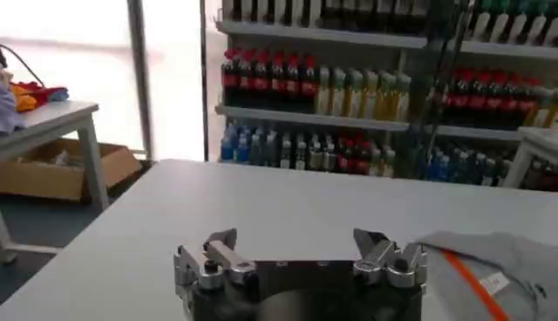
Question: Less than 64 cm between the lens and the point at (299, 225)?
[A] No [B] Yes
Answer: B

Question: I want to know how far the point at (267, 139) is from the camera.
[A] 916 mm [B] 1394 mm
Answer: B

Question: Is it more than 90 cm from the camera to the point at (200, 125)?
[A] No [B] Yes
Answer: B

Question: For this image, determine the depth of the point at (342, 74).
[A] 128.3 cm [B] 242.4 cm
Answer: A

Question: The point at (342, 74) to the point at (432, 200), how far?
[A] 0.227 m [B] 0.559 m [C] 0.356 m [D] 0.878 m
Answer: D

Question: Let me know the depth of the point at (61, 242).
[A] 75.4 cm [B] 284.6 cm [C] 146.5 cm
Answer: C

